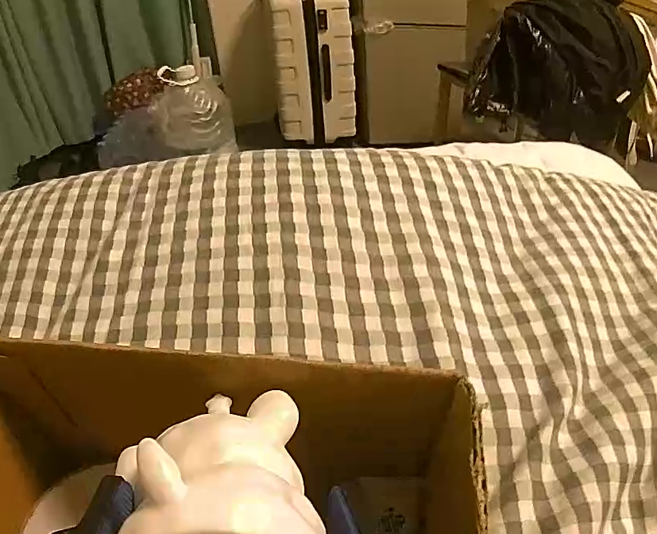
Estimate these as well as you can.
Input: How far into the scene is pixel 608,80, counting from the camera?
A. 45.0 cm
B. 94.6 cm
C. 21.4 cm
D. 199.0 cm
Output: B
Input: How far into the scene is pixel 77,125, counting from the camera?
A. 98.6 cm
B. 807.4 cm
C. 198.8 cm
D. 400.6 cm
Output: C
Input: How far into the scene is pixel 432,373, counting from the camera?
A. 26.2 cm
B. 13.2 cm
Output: B
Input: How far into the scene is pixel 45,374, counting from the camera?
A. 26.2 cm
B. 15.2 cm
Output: B
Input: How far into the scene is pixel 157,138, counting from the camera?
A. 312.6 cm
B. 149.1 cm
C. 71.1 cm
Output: B
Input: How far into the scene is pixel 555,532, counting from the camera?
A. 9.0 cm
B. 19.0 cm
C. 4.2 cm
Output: B
